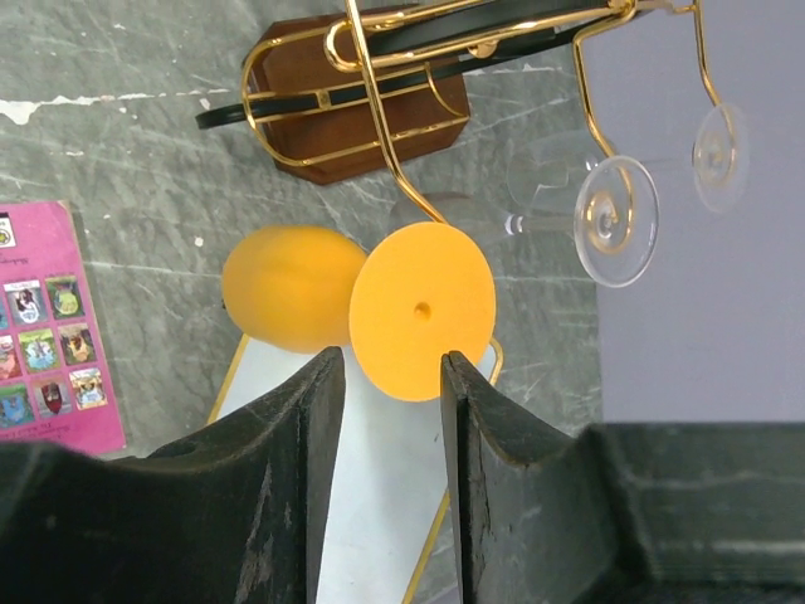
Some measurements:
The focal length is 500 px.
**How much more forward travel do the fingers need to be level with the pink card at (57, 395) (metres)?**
0.096m.

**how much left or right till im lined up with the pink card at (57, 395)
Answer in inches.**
10.5in to the left.

